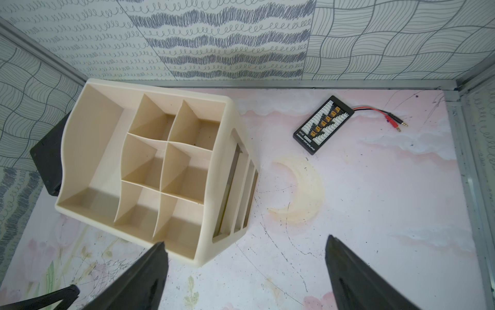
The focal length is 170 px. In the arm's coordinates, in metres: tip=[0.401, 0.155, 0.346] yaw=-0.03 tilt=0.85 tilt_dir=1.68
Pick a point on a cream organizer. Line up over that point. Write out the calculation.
Cream organizer: pixel (188, 171)
Going straight down, the gripper lands at: (267, 231)
Offset right in the image ≈ -0.090 m
Offset up in the image ≈ 0.071 m
Image right, in the arm's axes = (cos(yaw), sin(yaw)) = (cos(-0.03), sin(-0.03)) = (1.000, -0.030)
Image up, in the arm's axes = (-sin(yaw), cos(yaw)) = (0.030, 1.000)
Move = offset right * image right + offset up * image up = -0.090 * (1.000, -0.030) + 0.071 * (0.030, 1.000) = (-0.088, 0.074) m
New position = tip + move = (0.401, 0.155) + (-0.088, 0.074) = (0.313, 0.229) m
Length of the move = sqrt((-0.088)^2 + 0.074^2) = 0.115 m
Already lined up (within 0.02 m)? 0.115 >= 0.02, so no
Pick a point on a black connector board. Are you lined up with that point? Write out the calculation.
Black connector board: pixel (334, 113)
Going straight down, the gripper lands at: (267, 231)
Offset right in the image ≈ 0.173 m
Offset up in the image ≈ 0.255 m
Image right, in the arm's axes = (cos(yaw), sin(yaw)) = (cos(-0.03), sin(-0.03)) = (1.000, -0.030)
Image up, in the arm's axes = (-sin(yaw), cos(yaw)) = (0.030, 1.000)
Move = offset right * image right + offset up * image up = 0.173 * (1.000, -0.030) + 0.255 * (0.030, 1.000) = (0.181, 0.250) m
New position = tip + move = (0.401, 0.155) + (0.181, 0.250) = (0.582, 0.405) m
Length of the move = sqrt(0.181^2 + 0.250^2) = 0.309 m
Lined up (within 0.02 m)? 0.309 >= 0.02, so no
